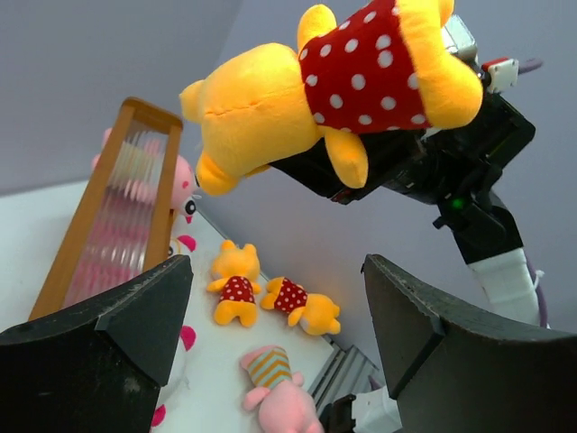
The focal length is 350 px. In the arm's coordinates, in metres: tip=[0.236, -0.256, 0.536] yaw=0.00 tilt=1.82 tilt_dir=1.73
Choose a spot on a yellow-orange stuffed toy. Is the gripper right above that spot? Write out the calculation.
Yellow-orange stuffed toy: at (377, 72)
Where the gripper would land: below the picture
Offset right in the picture ≈ 0.020 m
Offset up in the picture ≈ 0.103 m
Picture right, in the arm's axes = (cos(yaw), sin(yaw)) = (cos(0.00), sin(0.00)) = (1.000, 0.000)
Picture up, in the arm's axes = (-sin(yaw), cos(yaw)) = (0.000, 1.000)
Move = offset right × picture right + offset up × picture up = 0.020 × (1.000, 0.000) + 0.103 × (0.000, 1.000) = (0.020, 0.103) m
Target = tip + move = (0.236, -0.256) + (0.020, 0.103) = (0.256, -0.153) m
Length of the move = √(0.020² + 0.103²) = 0.105 m
Lined up (within 0.02 m)? 0.105 ≥ 0.02, so no
